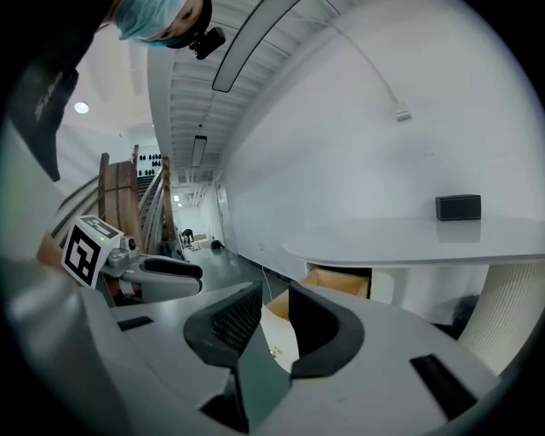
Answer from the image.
Give a pixel on the drawer, and its distance along the optical axis in m. Answer "none" if you can't see it.
x=337, y=283, 0.4 metres
Please tell me whether the spot at pixel x=330, y=180 or the spot at pixel x=244, y=247 is farther from the camera.
the spot at pixel x=244, y=247
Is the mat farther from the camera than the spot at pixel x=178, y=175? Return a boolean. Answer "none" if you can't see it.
none
How far away does the spot at pixel x=206, y=244 sit from the point where this was shot (m)? A rough figure will do.
4.3 metres
